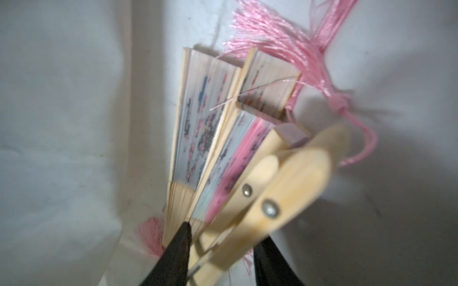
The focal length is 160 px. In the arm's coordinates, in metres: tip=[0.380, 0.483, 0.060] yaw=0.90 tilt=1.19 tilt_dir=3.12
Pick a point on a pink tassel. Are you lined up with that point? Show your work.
Pink tassel: at (285, 44)
Spot straight below the gripper: (224, 232)
Error right in the image ≈ 0.058 m
Error up in the image ≈ 0.081 m
Image right, in the arm's axes = (cos(yaw), sin(yaw)) = (cos(0.90), sin(0.90)) = (0.622, 0.783)
Image up, in the arm's axes = (-sin(yaw), cos(yaw)) = (-0.783, 0.622)
Move = error right * image right + error up * image up = 0.058 * (0.622, 0.783) + 0.081 * (-0.783, 0.622) = (-0.027, 0.096) m
Goal = tip + move = (0.380, 0.483) + (-0.027, 0.096) = (0.353, 0.579) m
Length of the move = sqrt((-0.027)^2 + 0.096^2) = 0.100 m
Lined up (within 0.02 m)? 0.100 >= 0.02, so no
